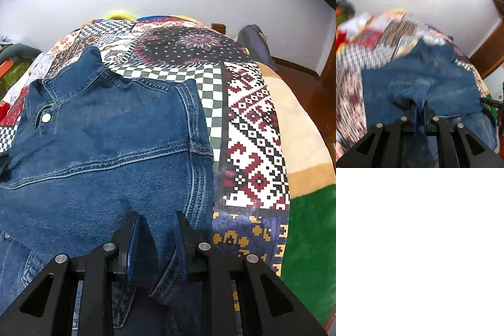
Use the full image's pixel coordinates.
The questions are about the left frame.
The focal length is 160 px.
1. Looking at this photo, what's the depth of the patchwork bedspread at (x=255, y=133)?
The depth is 6.4 inches.
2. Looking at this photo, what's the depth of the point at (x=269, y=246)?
The depth is 4.3 inches.
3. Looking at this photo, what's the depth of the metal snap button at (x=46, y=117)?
The depth is 8.3 inches.
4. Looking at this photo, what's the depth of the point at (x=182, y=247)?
The depth is 3.0 inches.
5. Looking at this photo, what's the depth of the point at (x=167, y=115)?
The depth is 6.5 inches.
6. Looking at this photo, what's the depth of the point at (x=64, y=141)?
The depth is 7.1 inches.
